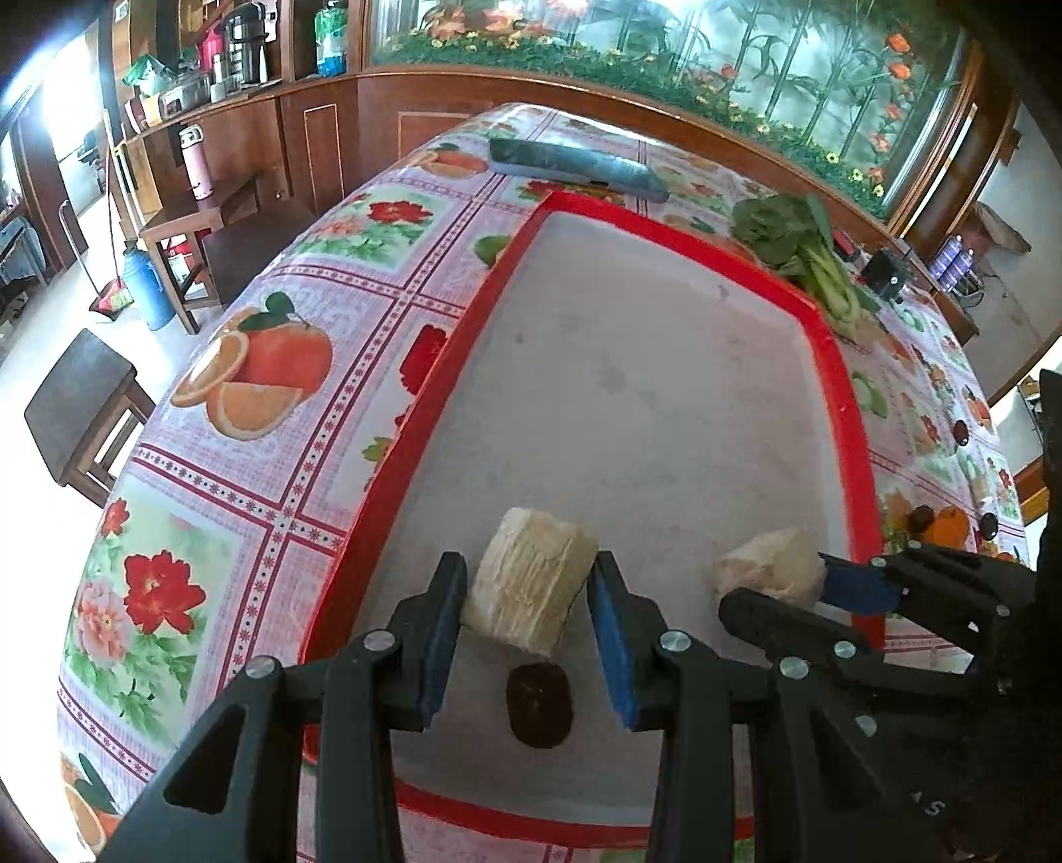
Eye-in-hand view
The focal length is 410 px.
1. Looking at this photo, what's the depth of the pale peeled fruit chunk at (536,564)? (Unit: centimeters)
Roughly 10.4 centimeters.
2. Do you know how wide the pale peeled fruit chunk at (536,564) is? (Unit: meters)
Roughly 0.027 meters.
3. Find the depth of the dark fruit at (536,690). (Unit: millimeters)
Roughly 110 millimeters.
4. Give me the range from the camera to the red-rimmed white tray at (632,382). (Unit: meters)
Roughly 0.183 meters.
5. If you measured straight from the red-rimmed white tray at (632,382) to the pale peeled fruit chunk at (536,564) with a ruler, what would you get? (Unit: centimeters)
Roughly 11.1 centimeters.
